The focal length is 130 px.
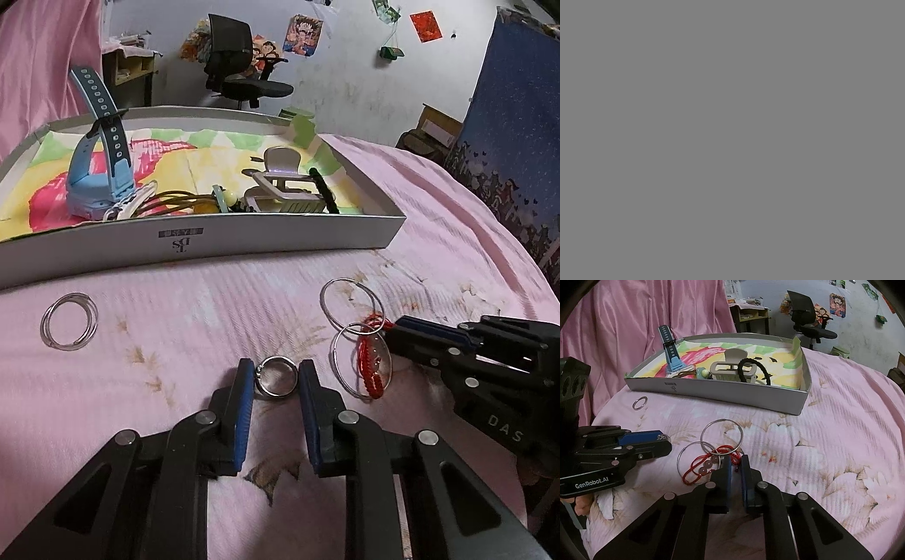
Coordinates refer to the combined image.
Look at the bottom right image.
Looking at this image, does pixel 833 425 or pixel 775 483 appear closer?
pixel 775 483

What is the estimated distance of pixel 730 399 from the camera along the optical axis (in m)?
0.173

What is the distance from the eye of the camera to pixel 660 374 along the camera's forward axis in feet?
0.823

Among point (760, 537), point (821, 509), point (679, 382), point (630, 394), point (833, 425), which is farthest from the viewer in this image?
point (630, 394)

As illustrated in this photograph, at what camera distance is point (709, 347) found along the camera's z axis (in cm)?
33.8

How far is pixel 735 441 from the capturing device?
0.459ft

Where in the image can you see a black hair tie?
[754,370]

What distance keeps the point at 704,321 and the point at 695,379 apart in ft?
3.109

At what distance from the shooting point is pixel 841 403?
0.524ft

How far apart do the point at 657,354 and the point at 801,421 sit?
38.2cm

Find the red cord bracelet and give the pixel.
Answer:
[702, 466]

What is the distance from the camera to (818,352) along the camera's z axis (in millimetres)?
411

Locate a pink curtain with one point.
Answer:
[646, 323]

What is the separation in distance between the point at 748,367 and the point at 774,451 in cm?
11.9

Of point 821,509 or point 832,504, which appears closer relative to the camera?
point 821,509

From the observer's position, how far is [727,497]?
70 millimetres

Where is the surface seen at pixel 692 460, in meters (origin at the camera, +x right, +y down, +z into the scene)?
(-0.043, 0.036, 0.128)

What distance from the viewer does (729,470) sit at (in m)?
0.098

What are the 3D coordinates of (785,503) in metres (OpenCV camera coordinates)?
(0.030, 0.046, 0.064)

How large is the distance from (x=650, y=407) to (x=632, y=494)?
0.482 feet
